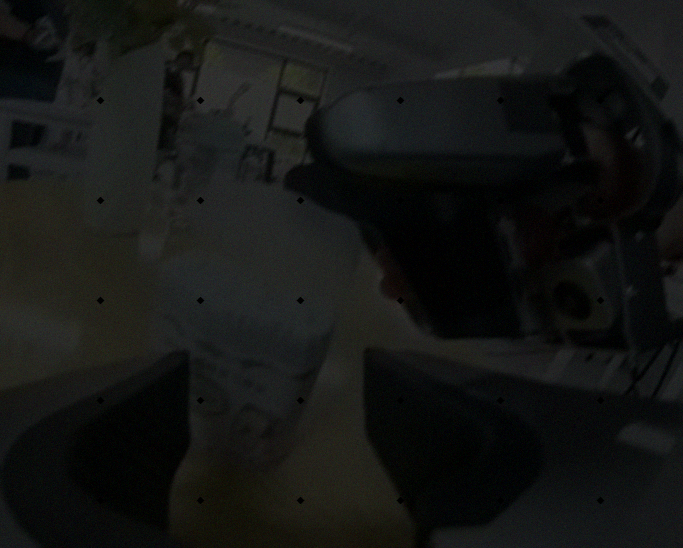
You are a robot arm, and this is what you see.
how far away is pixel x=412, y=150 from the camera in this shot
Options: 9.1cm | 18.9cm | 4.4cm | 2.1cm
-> 9.1cm
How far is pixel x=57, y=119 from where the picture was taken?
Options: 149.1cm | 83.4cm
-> 83.4cm
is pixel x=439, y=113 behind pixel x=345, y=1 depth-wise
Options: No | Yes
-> No
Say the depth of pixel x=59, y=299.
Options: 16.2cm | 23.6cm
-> 16.2cm
